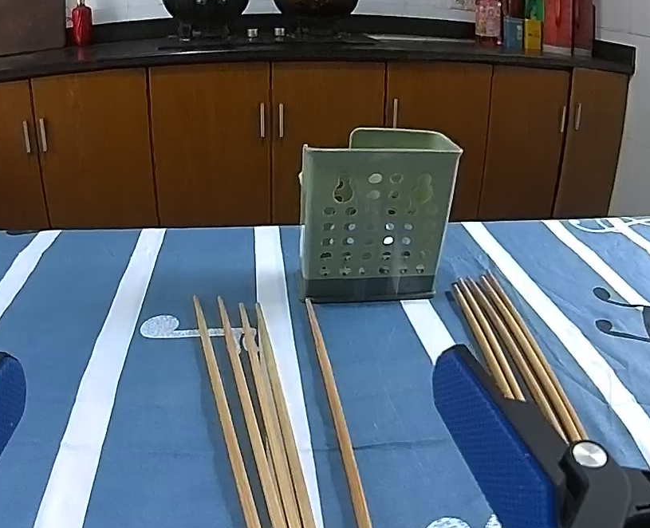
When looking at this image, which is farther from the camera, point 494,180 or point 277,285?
point 494,180

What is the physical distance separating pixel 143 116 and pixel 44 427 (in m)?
1.279

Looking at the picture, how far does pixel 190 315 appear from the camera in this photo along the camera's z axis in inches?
16.08

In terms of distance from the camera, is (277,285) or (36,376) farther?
(277,285)

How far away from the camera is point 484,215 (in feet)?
6.004

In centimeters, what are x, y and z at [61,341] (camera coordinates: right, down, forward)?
(-20.9, 6.8, 35.5)

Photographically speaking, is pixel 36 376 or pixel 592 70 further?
pixel 592 70

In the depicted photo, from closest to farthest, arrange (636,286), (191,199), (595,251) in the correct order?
1. (636,286)
2. (595,251)
3. (191,199)

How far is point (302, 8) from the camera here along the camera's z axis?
5.008ft

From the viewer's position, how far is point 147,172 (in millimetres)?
1454

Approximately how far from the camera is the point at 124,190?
4.795 feet

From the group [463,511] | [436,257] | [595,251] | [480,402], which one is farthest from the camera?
[595,251]

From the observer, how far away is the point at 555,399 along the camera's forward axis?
329 millimetres

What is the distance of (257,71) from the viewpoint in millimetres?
1389

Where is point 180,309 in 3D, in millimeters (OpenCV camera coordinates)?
(-124, 40, 415)

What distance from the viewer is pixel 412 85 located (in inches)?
59.97

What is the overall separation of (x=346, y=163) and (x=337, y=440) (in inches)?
8.03

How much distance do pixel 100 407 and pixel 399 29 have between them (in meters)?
2.044

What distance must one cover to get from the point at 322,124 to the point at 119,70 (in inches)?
25.73

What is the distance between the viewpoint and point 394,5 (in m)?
1.902

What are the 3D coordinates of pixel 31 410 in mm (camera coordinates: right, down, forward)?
(-195, 107, 284)

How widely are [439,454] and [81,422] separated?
231 millimetres

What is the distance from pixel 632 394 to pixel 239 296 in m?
0.357
